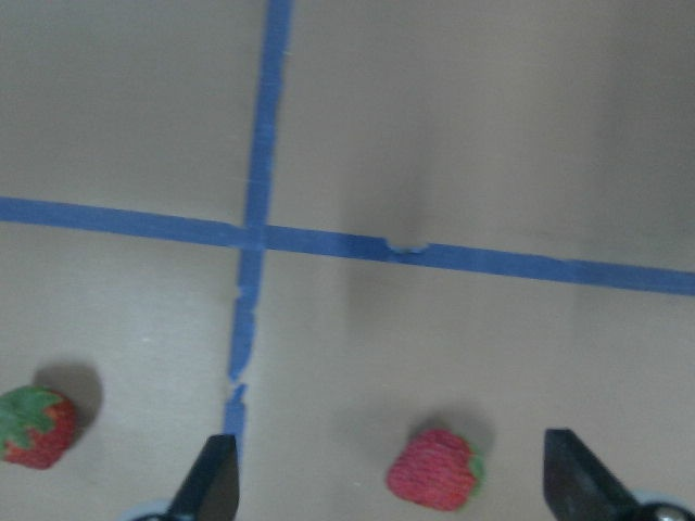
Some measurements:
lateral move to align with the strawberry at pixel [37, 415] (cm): 13.2 to the left
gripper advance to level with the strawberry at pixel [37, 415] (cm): 3.0
